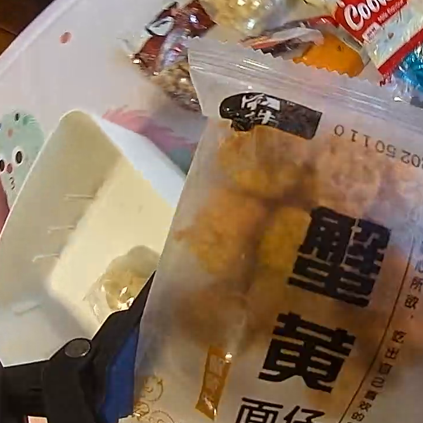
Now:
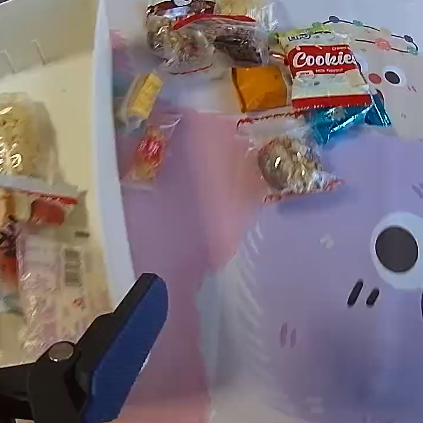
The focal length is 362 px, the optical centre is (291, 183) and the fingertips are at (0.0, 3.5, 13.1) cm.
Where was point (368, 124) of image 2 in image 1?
out of view
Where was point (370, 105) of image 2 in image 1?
out of view
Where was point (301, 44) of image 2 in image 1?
out of view
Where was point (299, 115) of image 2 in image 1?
[391, 77]
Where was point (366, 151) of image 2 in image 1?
out of view
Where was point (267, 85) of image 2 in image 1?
[340, 61]
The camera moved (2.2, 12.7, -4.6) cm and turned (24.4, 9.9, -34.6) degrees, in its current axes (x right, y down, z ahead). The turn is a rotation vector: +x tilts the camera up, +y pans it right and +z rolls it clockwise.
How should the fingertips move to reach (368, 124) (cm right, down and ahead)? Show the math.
In image 1: out of view, so can't triangulate
Depth ≈ 32.5 cm
Right of the camera ≈ 7.2 cm
Down from the camera ≈ -5.4 cm
From the fingertips = (right, down, depth) − fingertips = (7.2, -5.4, 32.5) − (0.0, 3.5, 13.1) = (7.2, -8.9, 19.4) cm
Between the fingers? no
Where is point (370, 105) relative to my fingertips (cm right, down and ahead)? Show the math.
In image 1: out of view, so can't triangulate
Depth ≈ 30.7 cm
Right of the camera ≈ 6.9 cm
Down from the camera ≈ -6.8 cm
From the fingertips = (right, down, depth) − fingertips = (6.9, -6.8, 30.7) − (0.0, 3.5, 13.1) = (6.9, -10.3, 17.6) cm
Between the fingers? no
